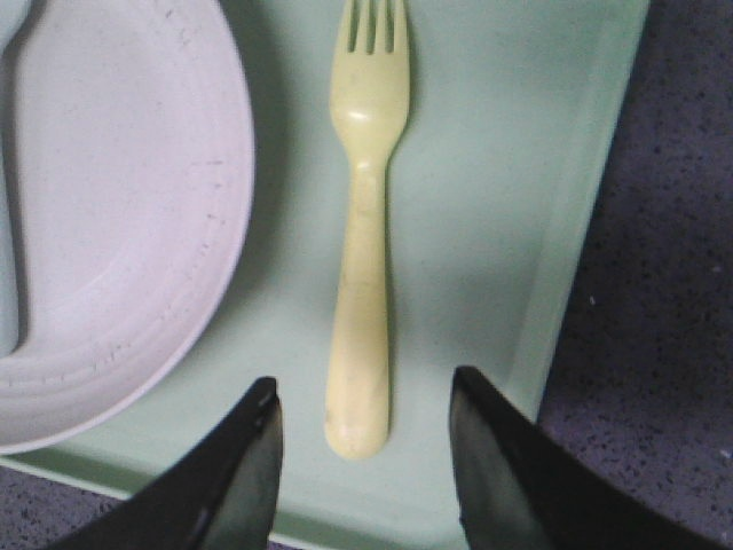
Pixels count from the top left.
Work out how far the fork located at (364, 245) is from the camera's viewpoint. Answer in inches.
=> Approx. 7.5 in.
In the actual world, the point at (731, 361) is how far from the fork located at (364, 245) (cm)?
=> Approx. 12.7 cm.
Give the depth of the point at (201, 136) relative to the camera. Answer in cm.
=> Approx. 19.1 cm.
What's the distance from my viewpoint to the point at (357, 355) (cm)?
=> Approx. 19.2 cm.
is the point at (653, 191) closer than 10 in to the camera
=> Yes.
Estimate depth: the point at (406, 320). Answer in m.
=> Approx. 0.195 m.
